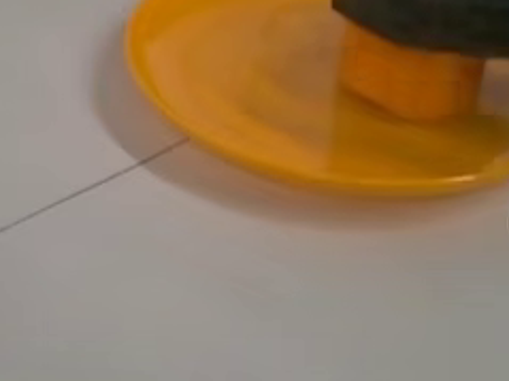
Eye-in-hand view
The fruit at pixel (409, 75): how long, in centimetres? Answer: My estimate is 5.4 cm.
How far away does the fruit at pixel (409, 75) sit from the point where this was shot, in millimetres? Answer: Approximately 314 mm.
